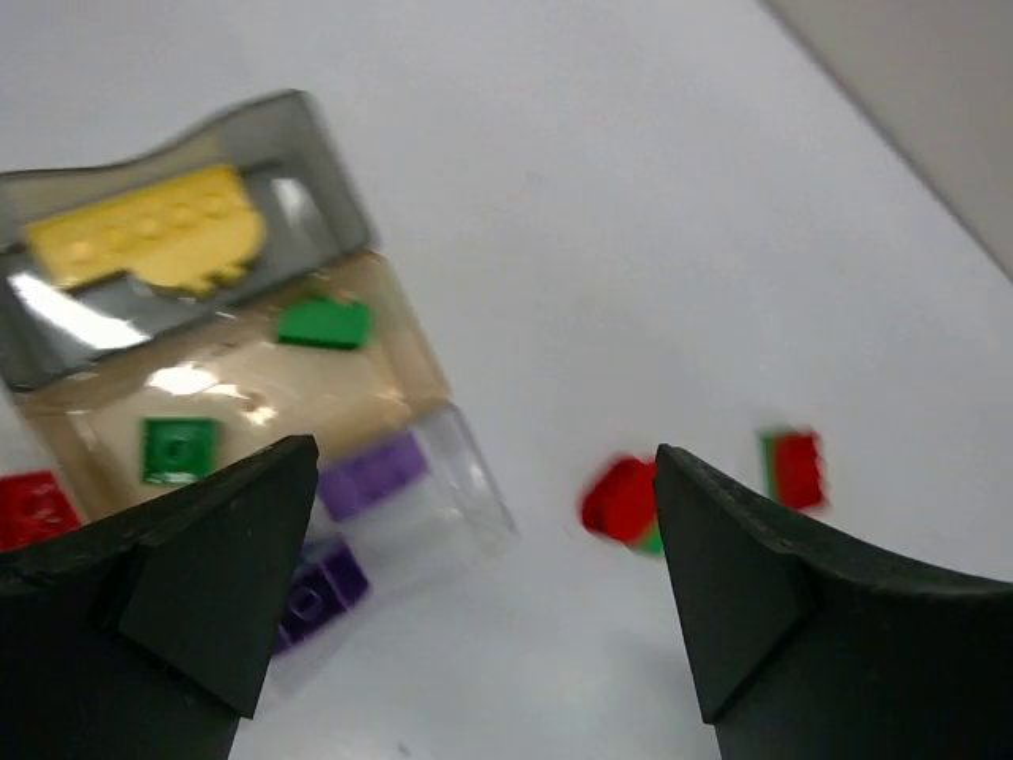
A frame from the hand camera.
the yellow brick at (146, 238) longest visible dimension: 10 centimetres
the yellow brick at (146, 238) depth value: 29 centimetres
